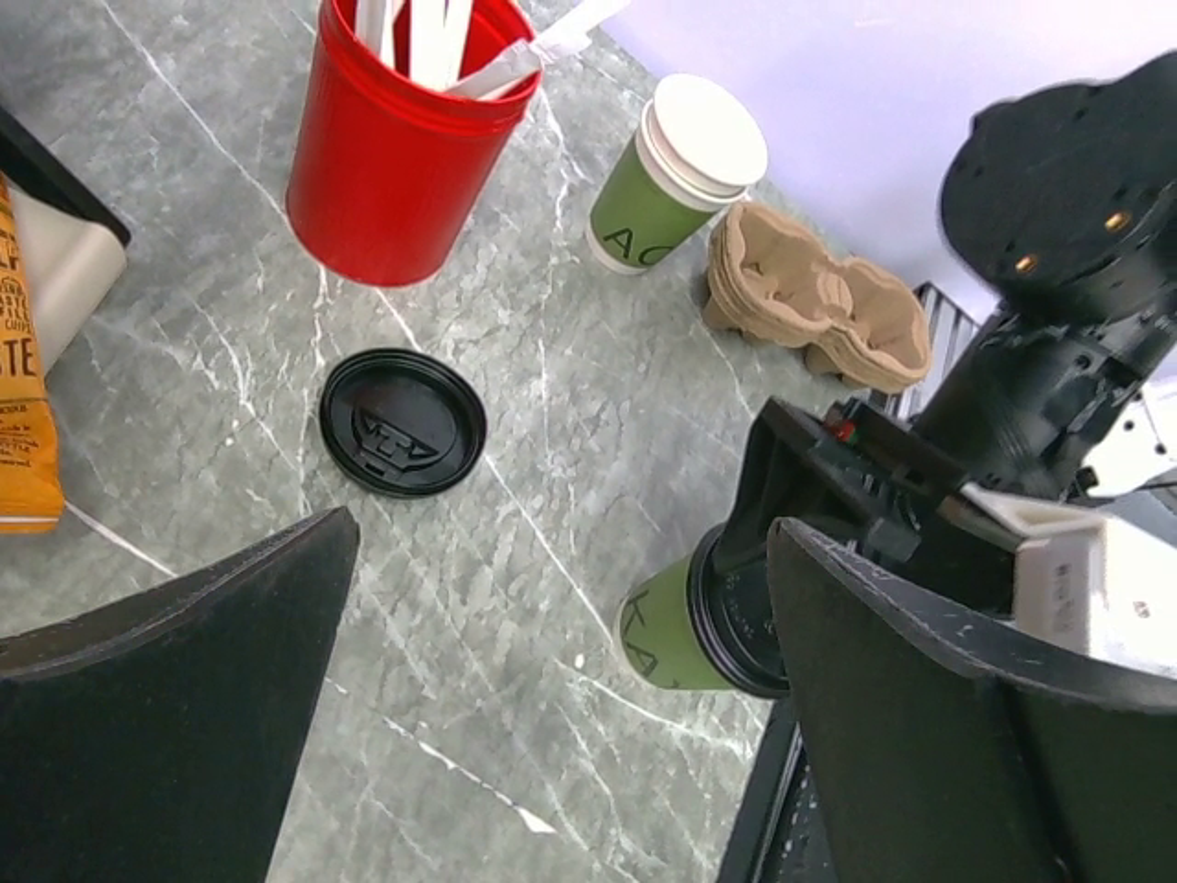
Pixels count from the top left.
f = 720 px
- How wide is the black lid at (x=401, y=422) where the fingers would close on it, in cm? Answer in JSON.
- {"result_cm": 9.1}
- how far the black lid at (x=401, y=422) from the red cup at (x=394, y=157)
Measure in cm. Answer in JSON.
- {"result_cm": 14.0}
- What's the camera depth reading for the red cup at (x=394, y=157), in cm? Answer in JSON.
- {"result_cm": 36.0}
